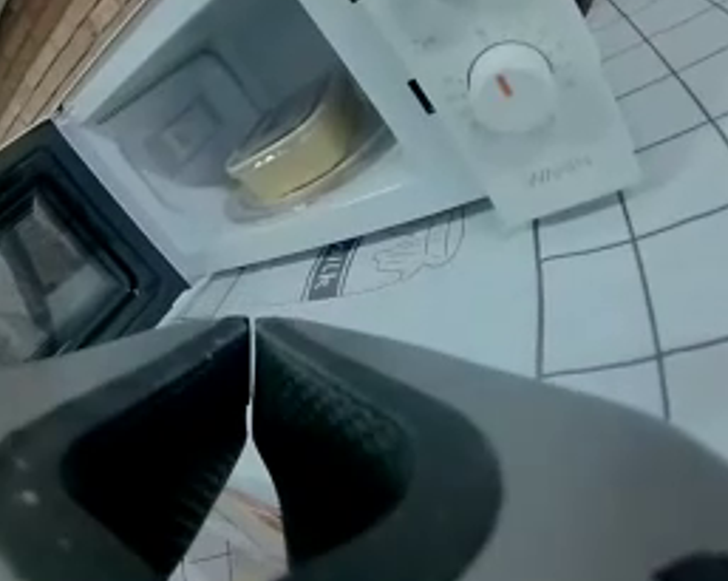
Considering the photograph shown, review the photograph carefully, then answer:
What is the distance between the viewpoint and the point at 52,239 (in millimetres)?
343

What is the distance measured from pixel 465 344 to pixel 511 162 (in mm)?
95

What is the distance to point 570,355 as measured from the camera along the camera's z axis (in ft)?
0.656

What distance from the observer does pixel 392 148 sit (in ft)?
1.057

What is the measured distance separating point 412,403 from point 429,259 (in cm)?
22.6

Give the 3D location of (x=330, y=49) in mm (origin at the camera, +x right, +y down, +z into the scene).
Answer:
(-31, -282, 459)

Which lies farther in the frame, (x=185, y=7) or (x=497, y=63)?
(x=185, y=7)

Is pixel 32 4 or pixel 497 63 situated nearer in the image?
pixel 497 63

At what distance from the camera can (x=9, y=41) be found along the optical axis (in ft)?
2.560

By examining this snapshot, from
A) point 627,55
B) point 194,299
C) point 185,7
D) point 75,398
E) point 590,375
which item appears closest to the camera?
point 75,398

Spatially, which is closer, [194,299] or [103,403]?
[103,403]

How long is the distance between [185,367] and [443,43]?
17.1 centimetres

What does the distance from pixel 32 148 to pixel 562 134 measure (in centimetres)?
41.6

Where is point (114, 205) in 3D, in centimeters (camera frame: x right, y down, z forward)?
(-24.4, -7.0, 37.5)

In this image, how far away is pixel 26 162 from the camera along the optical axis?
0.988 feet

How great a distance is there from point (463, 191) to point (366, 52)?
10.8 cm

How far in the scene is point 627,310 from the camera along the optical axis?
19.5cm

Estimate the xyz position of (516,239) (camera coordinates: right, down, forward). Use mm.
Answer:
(91, -27, 264)

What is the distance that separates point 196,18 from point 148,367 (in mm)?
245

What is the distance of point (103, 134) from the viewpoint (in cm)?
35.1

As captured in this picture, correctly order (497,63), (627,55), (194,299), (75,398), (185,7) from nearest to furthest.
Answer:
(75,398), (497,63), (185,7), (627,55), (194,299)

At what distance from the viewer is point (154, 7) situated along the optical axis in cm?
21.4

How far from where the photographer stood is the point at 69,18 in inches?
27.23
